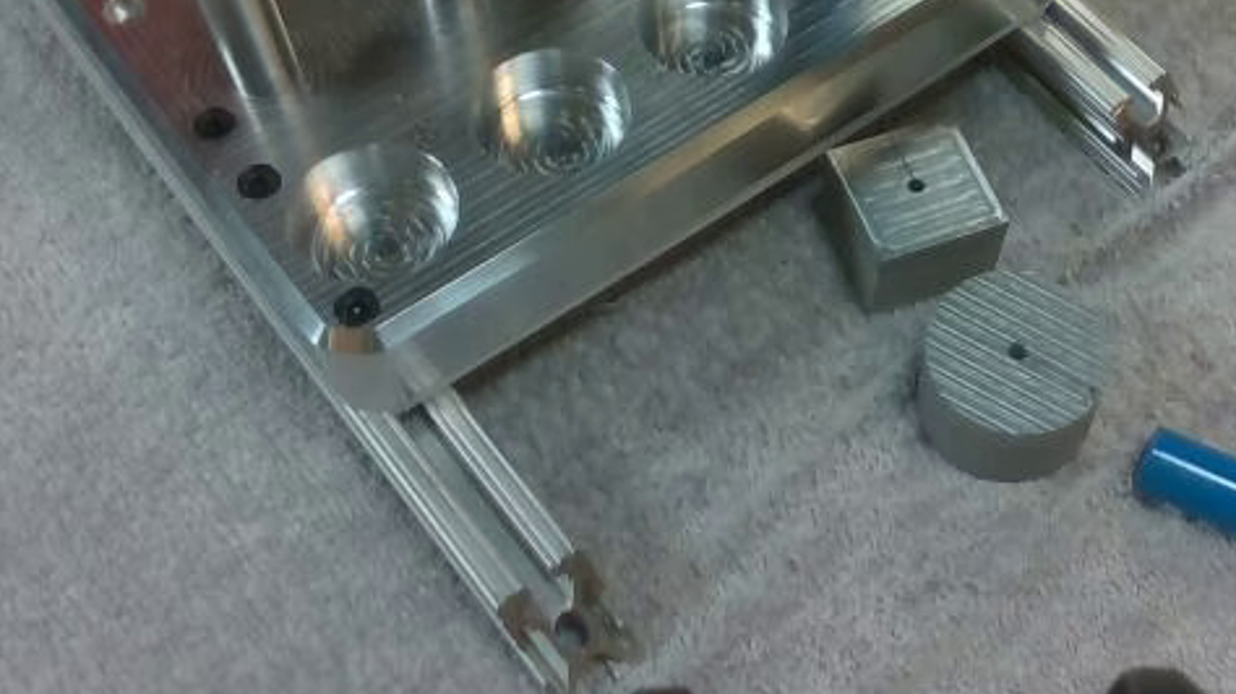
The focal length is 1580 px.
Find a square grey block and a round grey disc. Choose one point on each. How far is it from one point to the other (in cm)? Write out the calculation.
Square grey block: at (911, 212), depth ≈ 41.8 cm
Round grey disc: at (1010, 371), depth ≈ 39.5 cm
Gap across the image ≈ 4.7 cm
Depth gap = 41.8 − 39.5 = 2.3 cm
Distance = √(gap across the image² + depth gap²) = √(4.7² + 2.3²) = 5.2 cm
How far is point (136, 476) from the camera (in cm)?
39.5
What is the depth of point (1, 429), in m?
0.400
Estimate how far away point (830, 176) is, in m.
0.427
